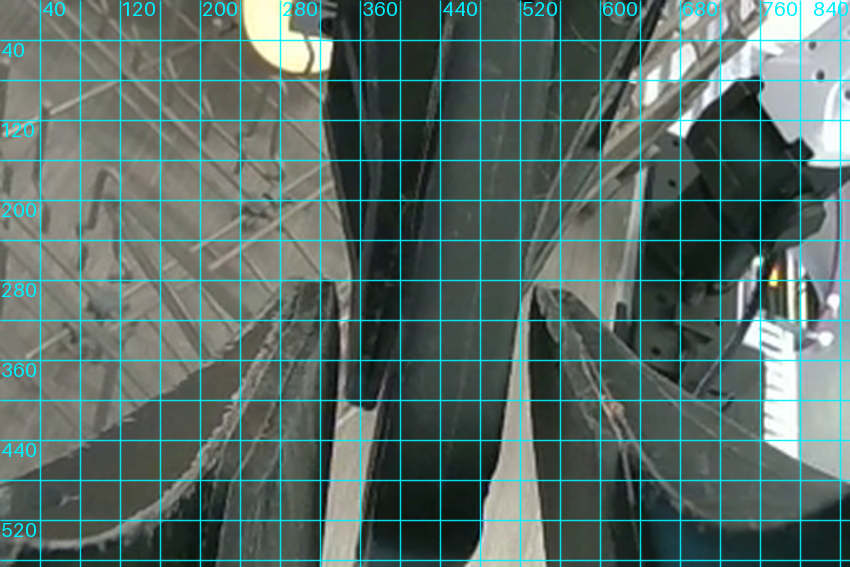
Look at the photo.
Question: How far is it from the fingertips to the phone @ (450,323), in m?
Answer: 0.036

